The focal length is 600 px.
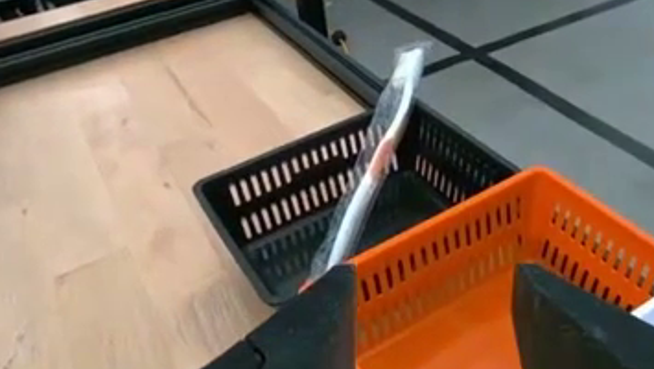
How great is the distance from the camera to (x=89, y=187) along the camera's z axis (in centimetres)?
45.8

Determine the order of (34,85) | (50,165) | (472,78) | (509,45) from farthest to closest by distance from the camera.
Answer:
(509,45), (472,78), (34,85), (50,165)

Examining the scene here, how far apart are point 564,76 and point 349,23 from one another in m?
1.029

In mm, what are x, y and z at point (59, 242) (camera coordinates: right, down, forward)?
(-176, 39, 412)

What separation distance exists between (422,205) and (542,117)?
5.548 ft

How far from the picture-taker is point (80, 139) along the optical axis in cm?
51.4

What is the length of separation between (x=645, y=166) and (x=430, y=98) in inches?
29.90

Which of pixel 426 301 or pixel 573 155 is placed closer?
pixel 426 301

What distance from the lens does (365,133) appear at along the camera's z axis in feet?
1.275

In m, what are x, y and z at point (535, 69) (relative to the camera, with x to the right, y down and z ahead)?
(0.783, -0.432, 2.192)

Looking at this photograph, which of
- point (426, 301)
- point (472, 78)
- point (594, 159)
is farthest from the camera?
point (472, 78)

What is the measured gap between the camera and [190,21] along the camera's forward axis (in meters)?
0.664

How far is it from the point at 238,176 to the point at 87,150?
20.2cm

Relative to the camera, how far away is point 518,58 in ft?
7.454

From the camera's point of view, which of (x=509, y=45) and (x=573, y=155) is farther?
(x=509, y=45)

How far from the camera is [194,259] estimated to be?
0.383 metres

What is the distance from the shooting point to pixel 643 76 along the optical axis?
206.3 centimetres

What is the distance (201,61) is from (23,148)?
17.9cm

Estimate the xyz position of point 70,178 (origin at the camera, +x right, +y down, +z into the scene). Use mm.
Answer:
(-194, -5, 472)

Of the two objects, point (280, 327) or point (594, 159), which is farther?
point (594, 159)

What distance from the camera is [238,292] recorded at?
1.165 ft

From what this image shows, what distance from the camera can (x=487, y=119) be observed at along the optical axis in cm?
196.7

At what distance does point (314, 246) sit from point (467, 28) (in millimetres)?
2354
